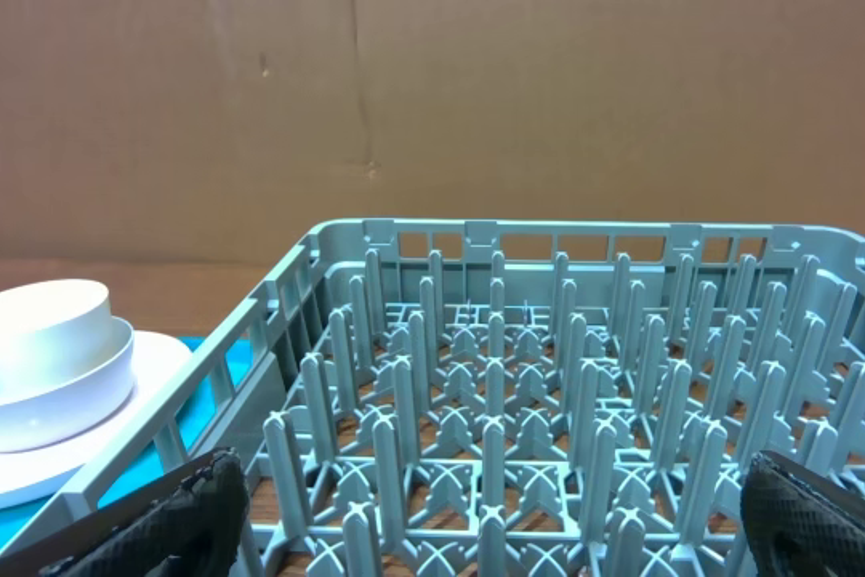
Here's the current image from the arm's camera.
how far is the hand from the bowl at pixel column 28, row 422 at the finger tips About 0.376 metres.
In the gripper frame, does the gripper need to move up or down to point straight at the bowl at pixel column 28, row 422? Down.
